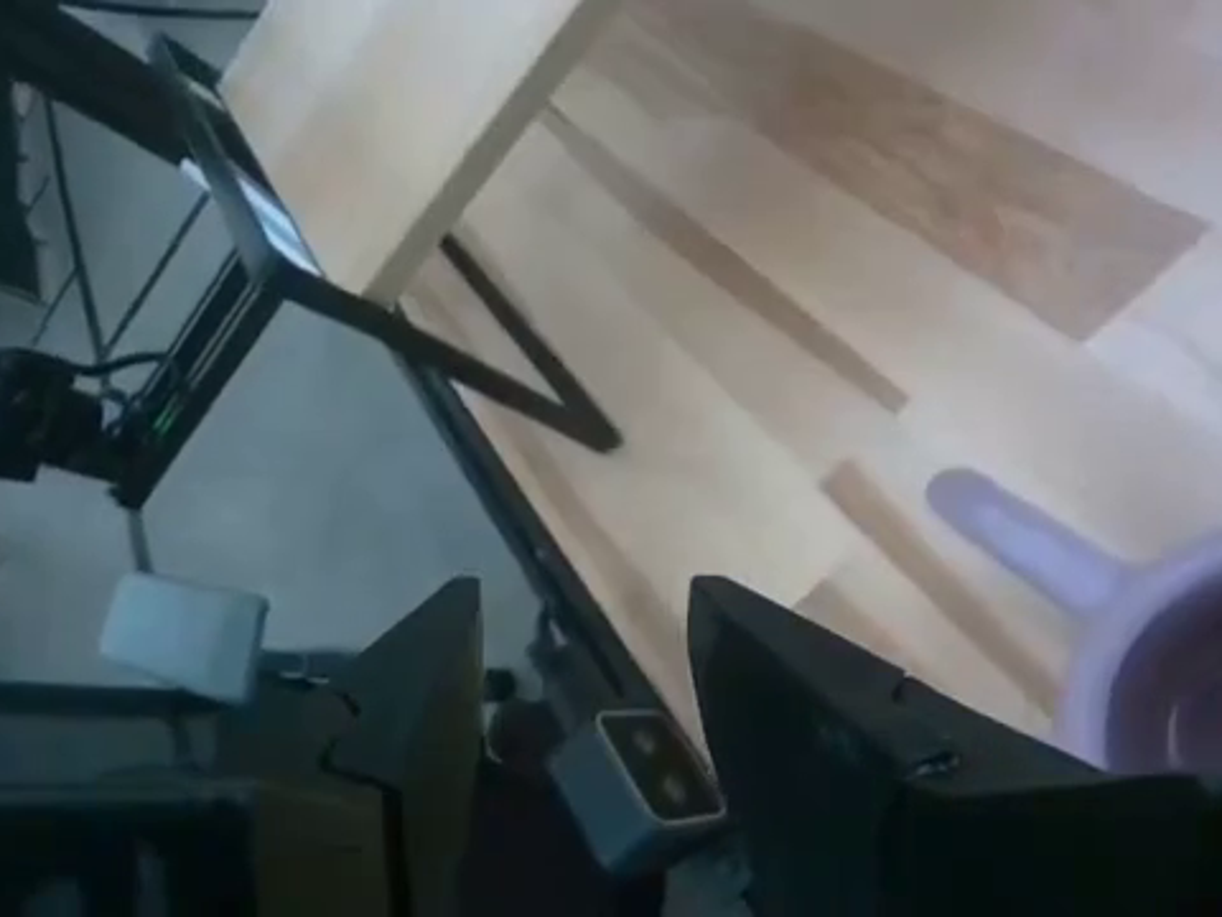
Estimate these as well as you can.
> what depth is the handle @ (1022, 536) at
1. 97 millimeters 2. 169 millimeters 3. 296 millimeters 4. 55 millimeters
2. 169 millimeters
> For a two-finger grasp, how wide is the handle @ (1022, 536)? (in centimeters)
1.3 centimeters
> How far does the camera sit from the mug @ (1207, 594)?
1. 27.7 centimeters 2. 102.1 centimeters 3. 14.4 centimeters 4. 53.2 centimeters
3. 14.4 centimeters
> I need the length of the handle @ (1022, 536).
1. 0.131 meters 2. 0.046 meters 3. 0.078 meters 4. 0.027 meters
2. 0.046 meters
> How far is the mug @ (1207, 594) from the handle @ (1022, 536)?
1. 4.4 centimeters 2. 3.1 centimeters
2. 3.1 centimeters
